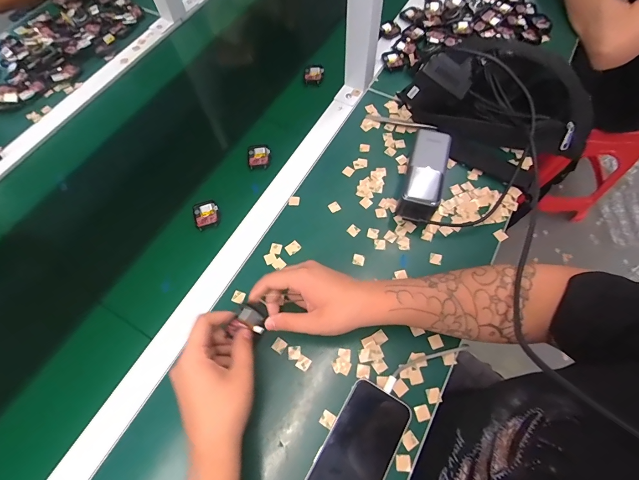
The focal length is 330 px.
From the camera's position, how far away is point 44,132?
605mm

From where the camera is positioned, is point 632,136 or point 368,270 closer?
point 368,270

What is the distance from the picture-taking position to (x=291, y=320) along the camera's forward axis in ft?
1.19

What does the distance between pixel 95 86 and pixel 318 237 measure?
0.55m

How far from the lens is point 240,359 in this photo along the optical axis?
34.3 cm

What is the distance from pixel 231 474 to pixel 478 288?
1.019 ft

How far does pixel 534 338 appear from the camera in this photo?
40.9 cm

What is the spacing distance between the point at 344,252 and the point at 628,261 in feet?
4.37

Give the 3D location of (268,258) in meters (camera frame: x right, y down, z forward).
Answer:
(-0.071, 0.027, 0.469)

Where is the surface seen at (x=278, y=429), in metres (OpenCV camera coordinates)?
(-0.047, 0.216, 0.380)

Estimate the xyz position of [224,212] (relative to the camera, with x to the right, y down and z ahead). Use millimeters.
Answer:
(-143, -41, 502)

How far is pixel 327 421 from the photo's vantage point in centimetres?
38.2

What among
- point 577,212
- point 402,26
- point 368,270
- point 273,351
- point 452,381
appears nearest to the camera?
point 273,351

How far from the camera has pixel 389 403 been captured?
0.38 m

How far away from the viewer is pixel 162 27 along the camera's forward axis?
2.354 feet

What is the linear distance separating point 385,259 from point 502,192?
8.51 inches

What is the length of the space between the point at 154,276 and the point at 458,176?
47.9cm

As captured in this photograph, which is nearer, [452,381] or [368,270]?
[368,270]

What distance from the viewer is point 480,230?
1.600ft

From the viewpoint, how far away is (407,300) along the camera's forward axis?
36.5cm

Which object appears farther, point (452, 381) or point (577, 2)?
point (577, 2)

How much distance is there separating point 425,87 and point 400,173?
137mm

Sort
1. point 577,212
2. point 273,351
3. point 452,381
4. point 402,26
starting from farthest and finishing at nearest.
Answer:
point 577,212, point 402,26, point 452,381, point 273,351
